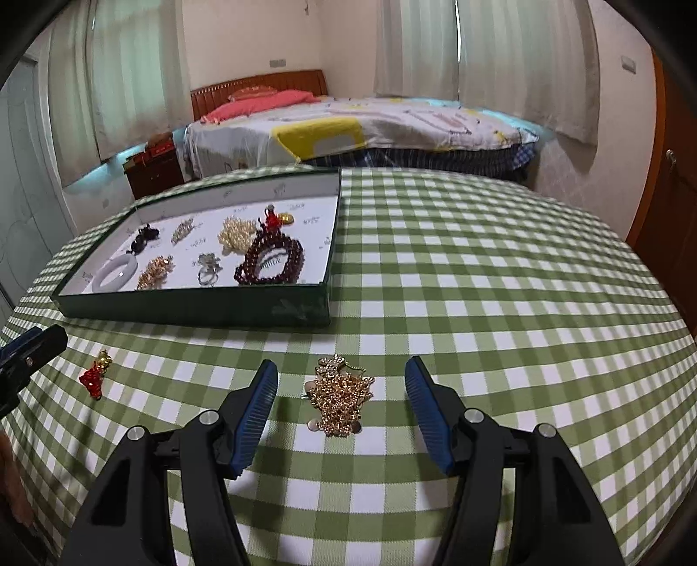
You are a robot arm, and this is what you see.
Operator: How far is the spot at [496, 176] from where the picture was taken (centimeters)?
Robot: approximately 96.0 cm
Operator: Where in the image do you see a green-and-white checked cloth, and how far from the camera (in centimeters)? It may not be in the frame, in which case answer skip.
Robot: [479, 283], 18.5 cm
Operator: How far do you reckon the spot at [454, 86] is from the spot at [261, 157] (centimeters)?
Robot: approximately 153.8 cm
